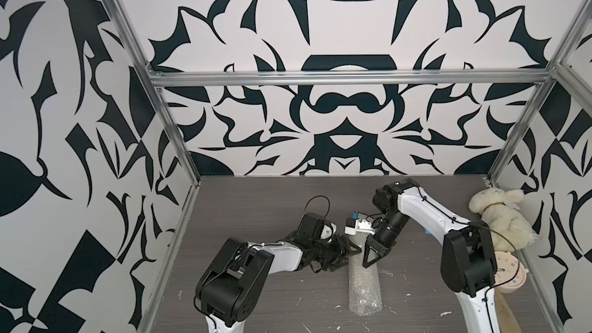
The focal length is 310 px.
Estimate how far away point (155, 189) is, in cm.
101.2
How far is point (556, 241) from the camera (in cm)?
93.6
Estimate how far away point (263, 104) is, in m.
1.03
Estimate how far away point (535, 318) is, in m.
0.89
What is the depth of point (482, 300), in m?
0.62
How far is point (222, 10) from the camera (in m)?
0.82
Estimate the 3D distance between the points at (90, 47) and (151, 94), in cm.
23.8
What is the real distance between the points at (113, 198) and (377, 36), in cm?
83.0
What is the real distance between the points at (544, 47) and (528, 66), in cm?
5.8
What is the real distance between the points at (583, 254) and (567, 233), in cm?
7.6
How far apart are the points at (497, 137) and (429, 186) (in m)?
0.29
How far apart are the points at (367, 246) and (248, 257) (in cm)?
37.7
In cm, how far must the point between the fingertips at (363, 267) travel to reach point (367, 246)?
6.8
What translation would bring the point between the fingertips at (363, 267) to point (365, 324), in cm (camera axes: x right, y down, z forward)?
0.2, 15.6, -1.8
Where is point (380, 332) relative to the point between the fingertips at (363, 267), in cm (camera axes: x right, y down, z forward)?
4.3, 17.4, -3.1
